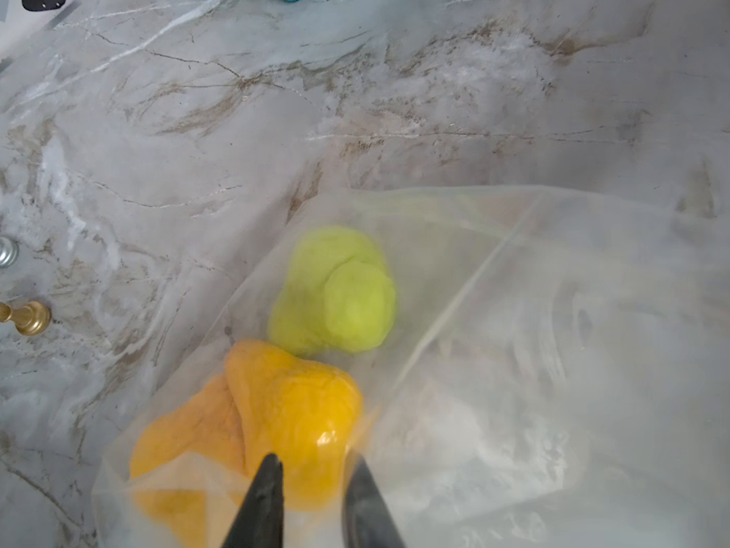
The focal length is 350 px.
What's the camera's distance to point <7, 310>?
Somewhere near 8.3 in.
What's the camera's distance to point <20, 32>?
Somewhere near 12.4 in.
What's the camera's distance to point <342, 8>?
Somewhere near 12.0 in.
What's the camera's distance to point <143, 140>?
Somewhere near 10.9 in.
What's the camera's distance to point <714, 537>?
Somewhere near 8.6 in.
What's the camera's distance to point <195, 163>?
Somewhere near 10.7 in.
